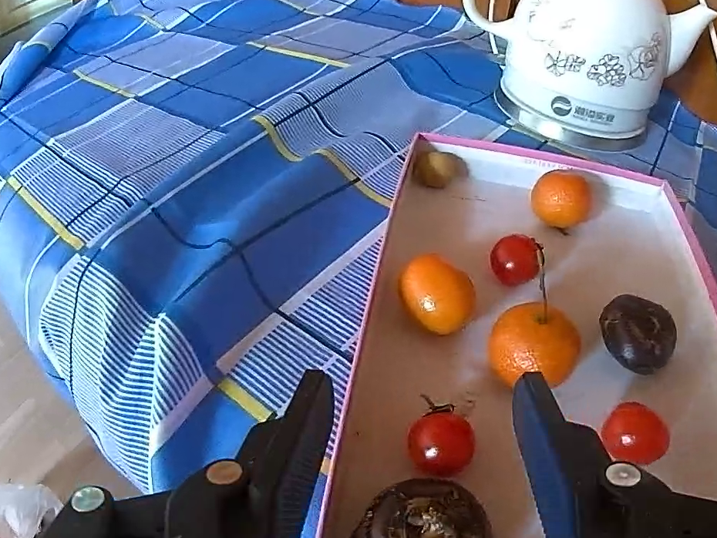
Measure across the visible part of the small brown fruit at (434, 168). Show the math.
Physical size ~ 3.3 cm
Opposite edges: (413, 162), (460, 177)
Apparent size = sqrt((460 - 413)**2 + (177 - 162)**2) = 49 px
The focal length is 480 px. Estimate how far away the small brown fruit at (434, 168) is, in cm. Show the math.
Depth = focal length * physical size / apparent size = 480 * 3.3 / 49 = 32.3 cm
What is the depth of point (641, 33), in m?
0.327
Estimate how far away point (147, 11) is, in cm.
55.9
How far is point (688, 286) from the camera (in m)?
0.261
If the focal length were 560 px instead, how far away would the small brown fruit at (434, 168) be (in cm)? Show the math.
Depth = focal length * physical size / apparent size = 560 * 3.3 / 49 = 37.7 cm
